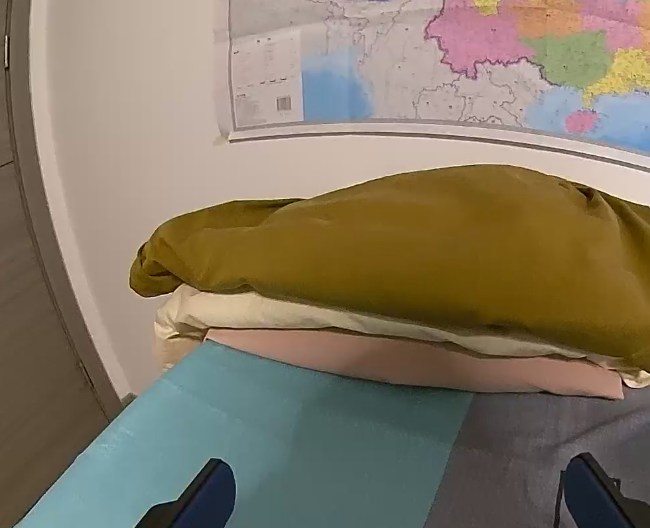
**Question:** I'd like the distance from the camera to the bed sheet @ <296, 486>. Give it in cm.
**Answer:** 20.9 cm.

**Question:** Estimate the distance that separates the spot at pixel <452, 285> and the bed sheet @ <296, 486>. Give it in cm.
**Answer:** 14.9 cm.

**Question:** Who's farther from the camera here, the spot at pixel <629, 155> or the olive-brown garment @ <429, 247>?
**Answer:** The spot at pixel <629, 155>.

**Question:** What's the distance to the wall map @ <528, 8> from the camera position in cm?
**Answer:** 34.3 cm.

**Question:** Find out if the spot at pixel <452, 524> is farther than 7 cm from the camera
**Answer:** Yes.

**Question:** Which sits further from the lens, the spot at pixel <617, 243> or the spot at pixel <611, 314>?
**Answer:** The spot at pixel <617, 243>.

